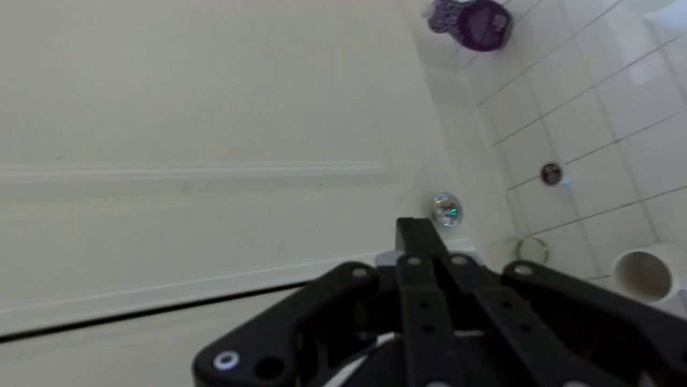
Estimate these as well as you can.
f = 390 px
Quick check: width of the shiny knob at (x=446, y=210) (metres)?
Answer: 0.027
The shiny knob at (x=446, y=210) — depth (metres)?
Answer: 0.345
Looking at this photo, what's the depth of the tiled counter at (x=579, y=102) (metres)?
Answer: 0.749
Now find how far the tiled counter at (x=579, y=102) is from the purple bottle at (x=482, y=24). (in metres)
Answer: 0.256
